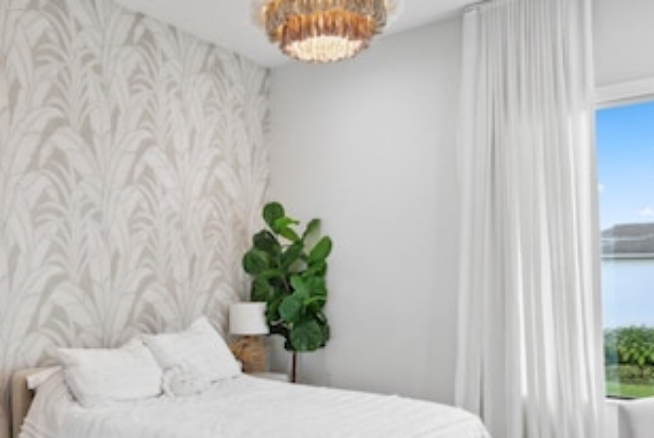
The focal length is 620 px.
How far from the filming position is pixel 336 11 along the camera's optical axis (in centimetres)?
253

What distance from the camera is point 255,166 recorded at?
509 centimetres

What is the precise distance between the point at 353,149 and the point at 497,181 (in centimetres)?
110

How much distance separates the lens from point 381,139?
15.5ft

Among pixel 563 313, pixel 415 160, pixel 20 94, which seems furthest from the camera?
pixel 415 160

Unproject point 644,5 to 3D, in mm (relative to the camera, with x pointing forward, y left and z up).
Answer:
(3977, -1689, 1147)

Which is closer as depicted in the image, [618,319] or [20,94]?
[20,94]

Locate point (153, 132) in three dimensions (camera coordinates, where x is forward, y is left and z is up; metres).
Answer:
(4.13, 1.18, 0.57)

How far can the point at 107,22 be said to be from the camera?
12.6 ft

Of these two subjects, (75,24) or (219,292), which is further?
(219,292)

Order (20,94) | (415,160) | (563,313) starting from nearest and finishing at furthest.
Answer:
1. (20,94)
2. (563,313)
3. (415,160)

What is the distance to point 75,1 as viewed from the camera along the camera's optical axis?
3640 millimetres

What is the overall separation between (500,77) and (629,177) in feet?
3.15

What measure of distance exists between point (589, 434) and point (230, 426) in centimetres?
219

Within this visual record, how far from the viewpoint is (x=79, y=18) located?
3.66 meters

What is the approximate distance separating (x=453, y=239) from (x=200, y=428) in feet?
7.72

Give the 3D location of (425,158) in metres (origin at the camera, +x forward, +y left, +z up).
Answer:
(4.53, -0.63, 0.39)

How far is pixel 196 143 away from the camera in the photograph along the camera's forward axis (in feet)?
14.7

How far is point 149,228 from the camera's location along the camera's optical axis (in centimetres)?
404

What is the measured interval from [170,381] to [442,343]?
1.90 metres

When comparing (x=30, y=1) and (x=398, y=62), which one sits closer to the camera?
(x=30, y=1)

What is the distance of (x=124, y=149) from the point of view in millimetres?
3891

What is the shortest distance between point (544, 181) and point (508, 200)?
0.22 metres
